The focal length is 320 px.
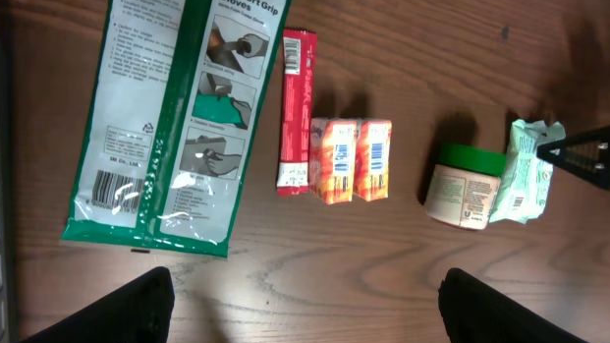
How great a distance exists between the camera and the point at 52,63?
9.73 inches

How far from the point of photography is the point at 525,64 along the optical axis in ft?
1.277

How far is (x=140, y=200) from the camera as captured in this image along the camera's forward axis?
0.892 ft

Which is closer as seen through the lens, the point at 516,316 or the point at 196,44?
the point at 516,316

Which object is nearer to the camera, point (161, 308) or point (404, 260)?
point (161, 308)

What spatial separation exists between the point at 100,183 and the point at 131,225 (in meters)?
0.043

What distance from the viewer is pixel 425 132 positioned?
0.365 meters

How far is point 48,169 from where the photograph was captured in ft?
0.854

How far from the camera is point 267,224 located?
329 millimetres

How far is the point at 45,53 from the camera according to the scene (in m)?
0.245

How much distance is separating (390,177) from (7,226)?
349 mm

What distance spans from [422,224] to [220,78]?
286 millimetres

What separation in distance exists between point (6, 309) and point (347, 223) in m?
0.300

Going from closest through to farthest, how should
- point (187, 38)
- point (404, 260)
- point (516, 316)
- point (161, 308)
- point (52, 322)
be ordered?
point (516, 316) < point (161, 308) < point (187, 38) < point (52, 322) < point (404, 260)

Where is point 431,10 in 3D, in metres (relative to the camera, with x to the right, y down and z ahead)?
(0.135, -0.171, 0.338)

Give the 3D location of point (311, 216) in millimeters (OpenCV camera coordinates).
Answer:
(7, 48, 342)

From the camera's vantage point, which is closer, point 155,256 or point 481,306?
point 481,306

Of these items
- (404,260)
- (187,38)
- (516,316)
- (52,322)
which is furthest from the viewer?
(404,260)

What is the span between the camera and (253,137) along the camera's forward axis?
30.6 centimetres

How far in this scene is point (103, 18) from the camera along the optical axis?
252mm

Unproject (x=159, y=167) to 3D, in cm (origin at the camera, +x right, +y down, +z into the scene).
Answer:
(-12.4, -0.3, 27.1)

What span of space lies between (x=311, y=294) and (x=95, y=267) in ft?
0.716

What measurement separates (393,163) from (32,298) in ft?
1.210
